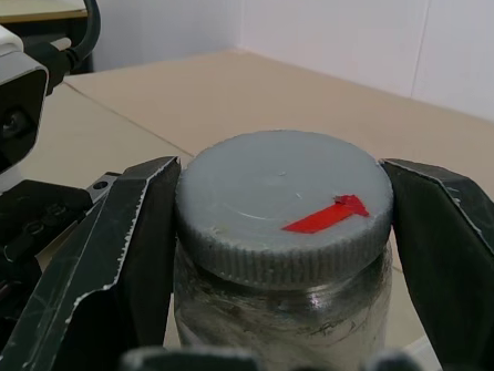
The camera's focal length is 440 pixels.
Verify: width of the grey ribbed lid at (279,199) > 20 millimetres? yep
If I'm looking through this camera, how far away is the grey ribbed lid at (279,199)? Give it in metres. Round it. 0.09 metres
